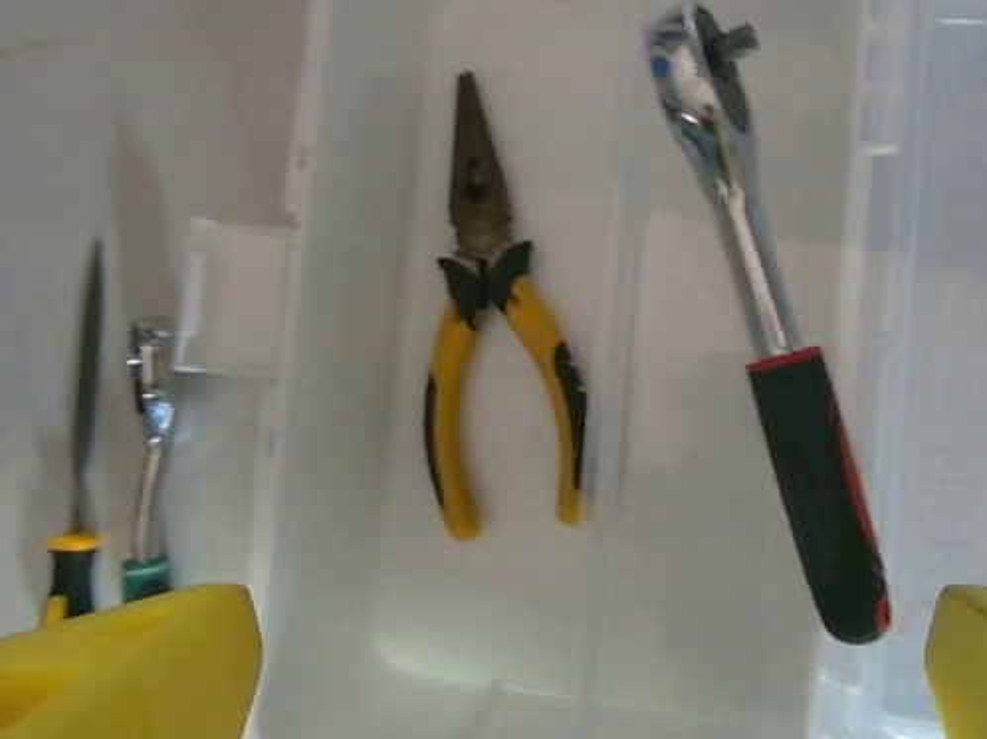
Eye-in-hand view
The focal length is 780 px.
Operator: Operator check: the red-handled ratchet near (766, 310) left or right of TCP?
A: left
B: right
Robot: B: right
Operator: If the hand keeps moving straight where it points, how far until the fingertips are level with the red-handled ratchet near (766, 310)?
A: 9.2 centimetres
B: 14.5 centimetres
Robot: A: 9.2 centimetres
